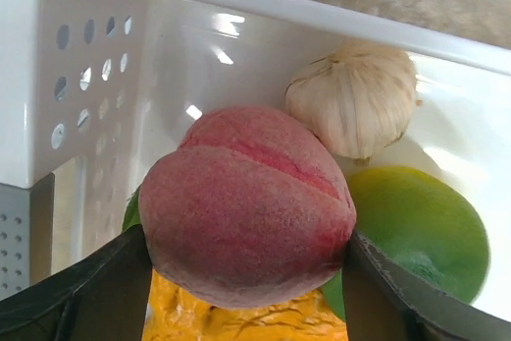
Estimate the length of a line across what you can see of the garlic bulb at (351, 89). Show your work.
Actual span ≈ 4.1 cm
Edges: (328, 55), (389, 144)
Span in the image = √((389 - 328)² + (144 - 55)²) = 108 px
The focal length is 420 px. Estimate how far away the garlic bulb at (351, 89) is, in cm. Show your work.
Distance from the camera = focal length × actual span / span in the image = 420 × 4.1 / 108 = 15.9 cm
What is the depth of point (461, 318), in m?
0.07
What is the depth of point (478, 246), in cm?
16.5
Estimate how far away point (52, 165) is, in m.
0.12
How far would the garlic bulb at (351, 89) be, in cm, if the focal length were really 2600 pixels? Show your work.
Distance from the camera = focal length × actual span / span in the image = 2600 × 4.1 / 108 = 98.7 cm
